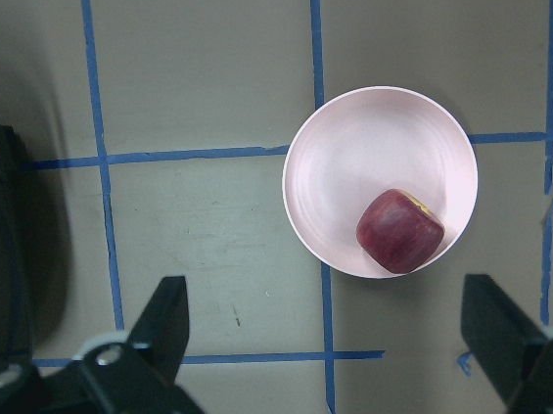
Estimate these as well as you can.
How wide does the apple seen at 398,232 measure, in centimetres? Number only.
7.3
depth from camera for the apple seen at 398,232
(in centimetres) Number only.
41.4
